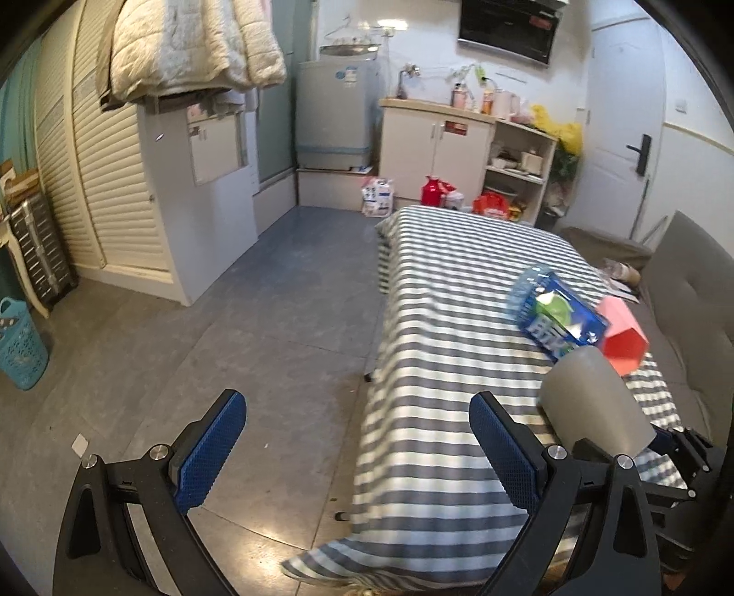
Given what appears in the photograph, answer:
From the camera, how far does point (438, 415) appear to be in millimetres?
198

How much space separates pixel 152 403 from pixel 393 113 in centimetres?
195.7

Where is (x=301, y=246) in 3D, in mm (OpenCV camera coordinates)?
(-291, -352, 1440)

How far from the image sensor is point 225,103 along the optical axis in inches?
31.54

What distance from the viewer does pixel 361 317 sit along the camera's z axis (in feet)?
3.40

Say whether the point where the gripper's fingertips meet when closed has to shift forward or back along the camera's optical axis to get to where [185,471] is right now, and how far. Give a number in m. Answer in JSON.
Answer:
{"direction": "back", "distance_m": 0.072}

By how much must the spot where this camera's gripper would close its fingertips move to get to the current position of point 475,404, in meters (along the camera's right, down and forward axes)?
(0.048, 0.002, -0.027)

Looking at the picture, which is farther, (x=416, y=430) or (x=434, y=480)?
(x=416, y=430)

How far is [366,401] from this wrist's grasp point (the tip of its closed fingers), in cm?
66.8

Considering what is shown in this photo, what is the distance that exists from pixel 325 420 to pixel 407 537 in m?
0.61

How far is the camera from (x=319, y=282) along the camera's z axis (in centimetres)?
119.6

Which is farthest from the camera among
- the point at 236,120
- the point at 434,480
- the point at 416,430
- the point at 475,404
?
the point at 236,120

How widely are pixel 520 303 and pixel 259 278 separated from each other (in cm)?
113.3

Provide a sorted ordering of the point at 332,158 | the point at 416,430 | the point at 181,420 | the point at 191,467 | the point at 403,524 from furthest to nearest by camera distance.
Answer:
the point at 332,158
the point at 181,420
the point at 416,430
the point at 403,524
the point at 191,467

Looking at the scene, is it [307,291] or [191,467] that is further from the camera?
[307,291]

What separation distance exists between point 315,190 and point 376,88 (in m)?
0.89

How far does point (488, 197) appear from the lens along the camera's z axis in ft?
5.19

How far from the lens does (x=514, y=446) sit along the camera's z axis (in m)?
0.07

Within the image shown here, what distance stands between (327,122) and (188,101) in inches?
42.03

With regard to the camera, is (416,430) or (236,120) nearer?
(416,430)

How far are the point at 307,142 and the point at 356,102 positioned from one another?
44.0 centimetres

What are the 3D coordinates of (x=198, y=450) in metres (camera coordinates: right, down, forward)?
(-0.047, 0.041, 0.068)

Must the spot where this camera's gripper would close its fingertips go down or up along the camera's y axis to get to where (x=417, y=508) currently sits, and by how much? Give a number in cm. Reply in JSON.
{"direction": "down", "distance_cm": 8.8}

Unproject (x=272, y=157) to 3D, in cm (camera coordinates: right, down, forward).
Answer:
(-51.0, -95.2, 147.9)

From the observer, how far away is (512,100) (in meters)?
1.28

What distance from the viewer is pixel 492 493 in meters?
0.15

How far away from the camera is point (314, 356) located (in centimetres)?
88.0
